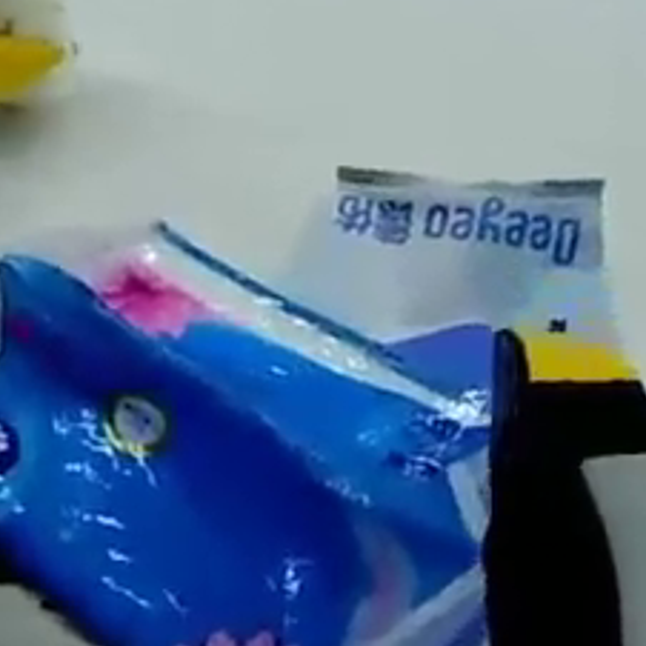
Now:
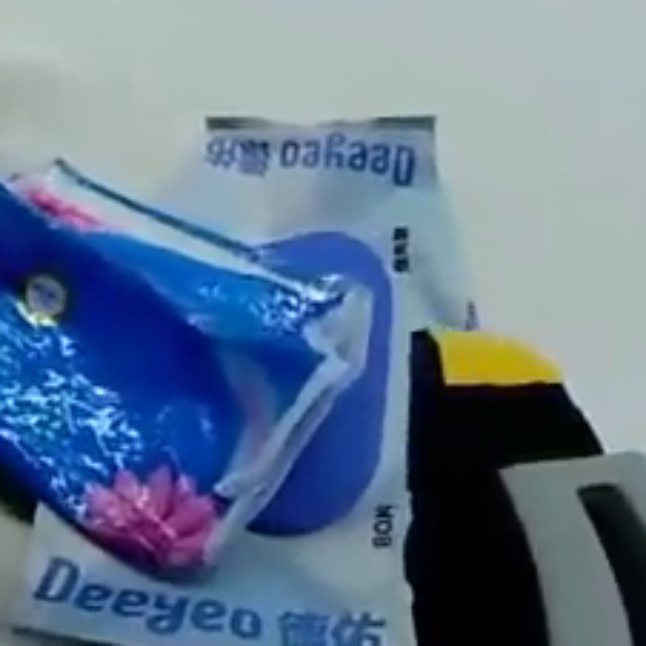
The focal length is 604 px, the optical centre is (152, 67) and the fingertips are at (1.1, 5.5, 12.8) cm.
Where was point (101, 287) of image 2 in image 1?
[209, 420]
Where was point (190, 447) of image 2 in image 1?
[301, 616]
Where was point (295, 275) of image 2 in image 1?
[439, 388]
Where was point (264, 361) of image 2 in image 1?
[409, 542]
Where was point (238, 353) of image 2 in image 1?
[377, 525]
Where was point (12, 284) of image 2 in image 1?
[98, 401]
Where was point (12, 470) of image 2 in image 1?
[88, 615]
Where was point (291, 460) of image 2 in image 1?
out of view
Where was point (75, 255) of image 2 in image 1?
[178, 380]
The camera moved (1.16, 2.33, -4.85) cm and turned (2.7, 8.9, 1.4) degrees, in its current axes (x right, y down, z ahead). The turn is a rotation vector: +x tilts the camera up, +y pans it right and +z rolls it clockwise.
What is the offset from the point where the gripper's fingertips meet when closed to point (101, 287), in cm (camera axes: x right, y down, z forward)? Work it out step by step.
In image 1: (209, 420)
Lens distortion: too large to triangulate
Estimated depth ≈ 16.6 cm
Right of the camera ≈ -1.5 cm
Down from the camera ≈ 6.4 cm
From the fingertips = (right, down, depth) - fingertips = (-1.5, 6.4, 16.6) - (1.1, 5.5, 12.8) = (-2.6, 0.9, 3.8) cm
If I closed now, would that point be between the fingertips? no
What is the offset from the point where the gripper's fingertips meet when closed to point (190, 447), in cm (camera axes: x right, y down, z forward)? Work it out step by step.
In image 1: (301, 616)
Lens distortion: too large to triangulate
Estimated depth ≈ 13.4 cm
Right of the camera ≈ 1.0 cm
Down from the camera ≈ 9.9 cm
From the fingertips = (right, down, depth) - fingertips = (1.0, 9.9, 13.4) - (1.1, 5.5, 12.8) = (-0.1, 4.4, 0.6) cm
If I closed now, would that point be between the fingertips? no
